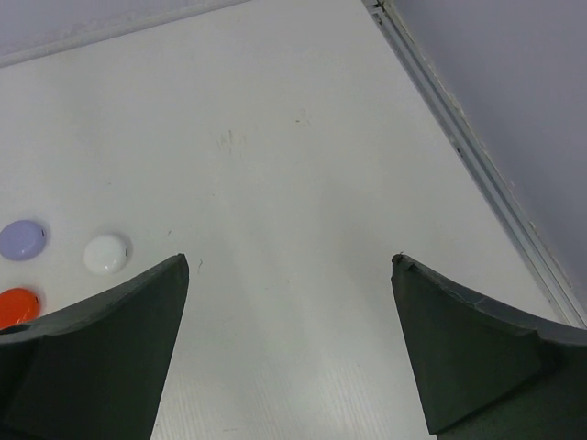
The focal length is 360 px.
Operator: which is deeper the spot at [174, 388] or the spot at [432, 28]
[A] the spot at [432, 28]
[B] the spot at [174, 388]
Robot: A
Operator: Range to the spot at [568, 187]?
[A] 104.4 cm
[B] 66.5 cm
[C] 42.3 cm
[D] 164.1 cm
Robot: C
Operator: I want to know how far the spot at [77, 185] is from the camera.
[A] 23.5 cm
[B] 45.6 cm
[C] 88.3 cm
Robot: B
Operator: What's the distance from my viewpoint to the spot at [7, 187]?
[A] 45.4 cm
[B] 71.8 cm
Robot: A
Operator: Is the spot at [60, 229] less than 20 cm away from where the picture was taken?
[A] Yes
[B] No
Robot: B
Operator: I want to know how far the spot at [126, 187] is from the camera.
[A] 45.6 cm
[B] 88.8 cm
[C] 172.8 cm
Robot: A
